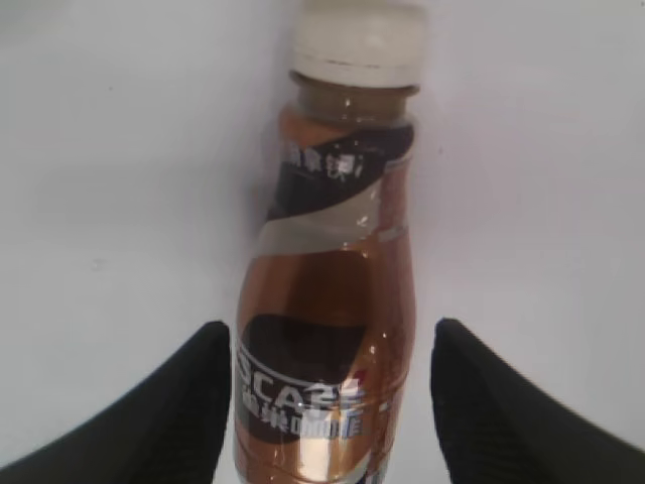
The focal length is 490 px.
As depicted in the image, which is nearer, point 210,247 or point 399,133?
point 399,133

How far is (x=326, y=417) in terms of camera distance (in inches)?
5.70

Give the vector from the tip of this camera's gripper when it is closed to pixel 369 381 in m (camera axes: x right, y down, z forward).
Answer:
(0.011, 0.013, 0.023)

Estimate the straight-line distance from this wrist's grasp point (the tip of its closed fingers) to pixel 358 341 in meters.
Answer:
0.02

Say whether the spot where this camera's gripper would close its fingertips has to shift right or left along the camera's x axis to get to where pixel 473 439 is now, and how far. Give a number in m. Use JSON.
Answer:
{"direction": "right", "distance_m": 0.025}

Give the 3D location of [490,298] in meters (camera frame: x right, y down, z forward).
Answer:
(0.064, 0.028, 0.191)

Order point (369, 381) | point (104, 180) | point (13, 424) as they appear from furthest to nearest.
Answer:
point (13, 424) → point (104, 180) → point (369, 381)

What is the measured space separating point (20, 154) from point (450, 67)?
0.471ft

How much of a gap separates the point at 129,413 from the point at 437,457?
19.5 cm

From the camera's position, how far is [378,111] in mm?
119

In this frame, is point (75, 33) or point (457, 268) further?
point (457, 268)

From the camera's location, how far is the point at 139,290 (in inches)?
7.63

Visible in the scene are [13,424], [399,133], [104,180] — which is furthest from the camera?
[13,424]

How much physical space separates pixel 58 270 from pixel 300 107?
0.12 m

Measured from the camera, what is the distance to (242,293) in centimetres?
15.5

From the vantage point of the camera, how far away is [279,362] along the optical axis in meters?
0.14

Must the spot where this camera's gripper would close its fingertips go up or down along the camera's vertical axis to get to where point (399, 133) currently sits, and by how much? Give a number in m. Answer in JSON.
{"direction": "up", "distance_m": 0.055}

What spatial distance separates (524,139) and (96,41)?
137 mm

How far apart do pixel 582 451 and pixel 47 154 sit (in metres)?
0.17

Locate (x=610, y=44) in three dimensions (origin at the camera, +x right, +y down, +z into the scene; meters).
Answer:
(0.084, -0.053, 0.147)

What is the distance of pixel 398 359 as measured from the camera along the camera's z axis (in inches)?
5.93

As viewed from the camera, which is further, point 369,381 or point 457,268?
point 457,268

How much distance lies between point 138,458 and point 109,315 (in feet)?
0.48

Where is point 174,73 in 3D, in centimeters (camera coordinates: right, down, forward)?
(-4.6, -4.7, 15.4)

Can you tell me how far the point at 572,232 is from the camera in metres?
0.18

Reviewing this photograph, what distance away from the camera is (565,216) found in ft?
0.57

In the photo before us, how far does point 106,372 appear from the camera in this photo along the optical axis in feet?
0.70
